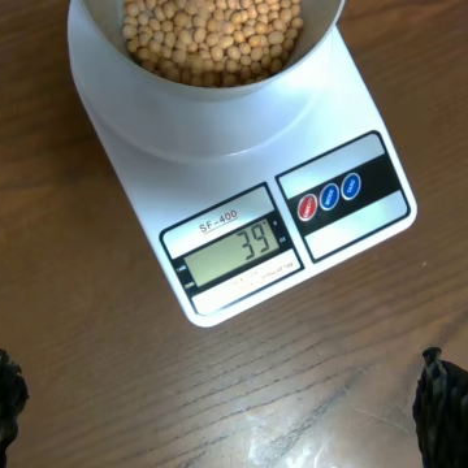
end effector tip to the red round button distance	164mm
the display side relative to gripper (left/right)	right
the white scale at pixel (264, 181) distance from fingertips	160mm
gripper advance to level with the display	143mm
